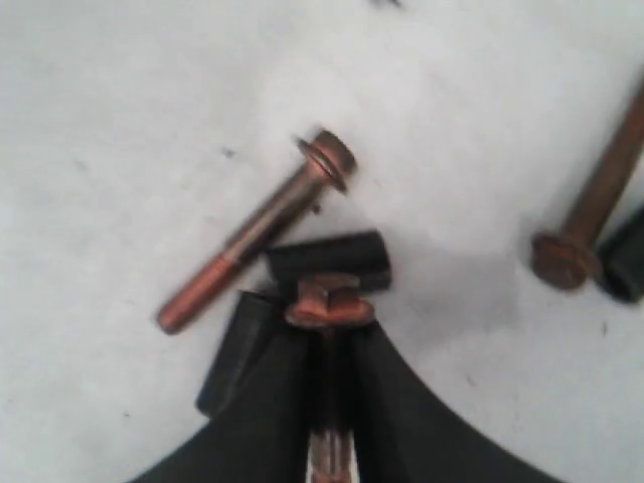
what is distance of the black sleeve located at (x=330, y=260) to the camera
133 millimetres
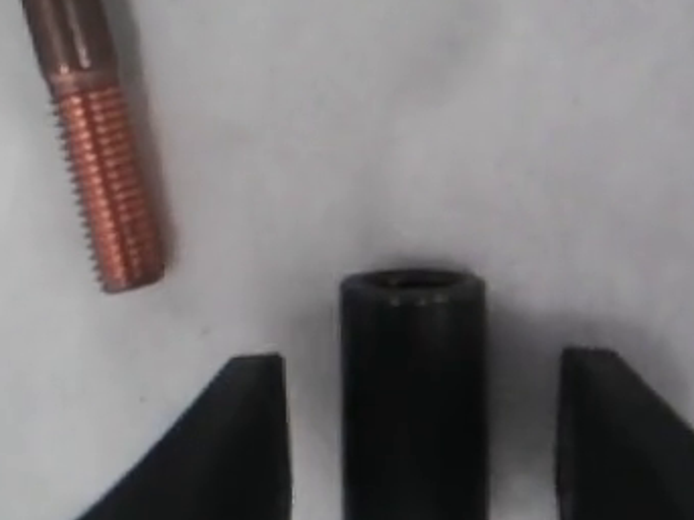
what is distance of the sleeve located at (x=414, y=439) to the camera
119 millimetres
